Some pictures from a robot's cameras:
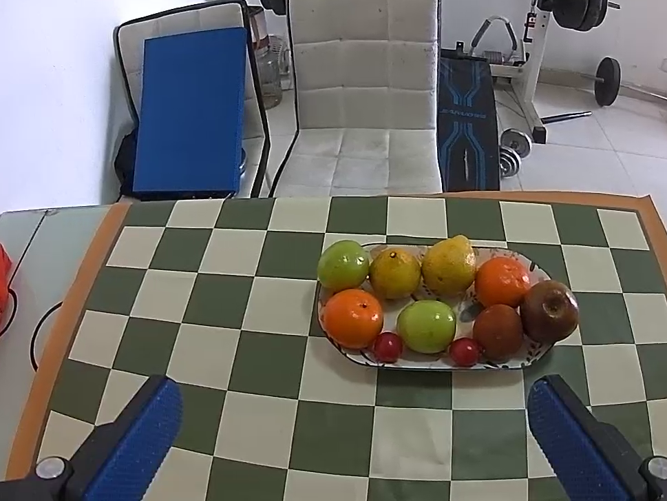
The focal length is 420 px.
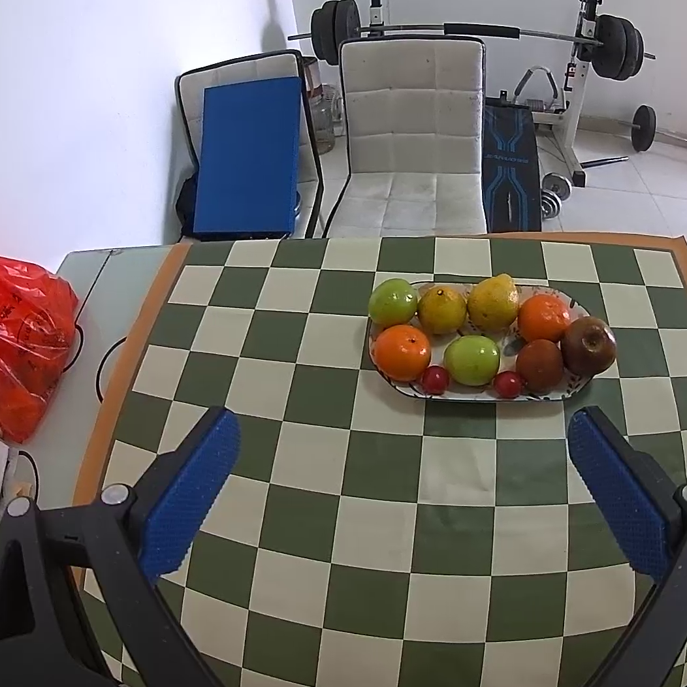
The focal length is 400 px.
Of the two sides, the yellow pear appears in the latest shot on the right.
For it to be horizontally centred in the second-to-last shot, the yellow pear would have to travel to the left.
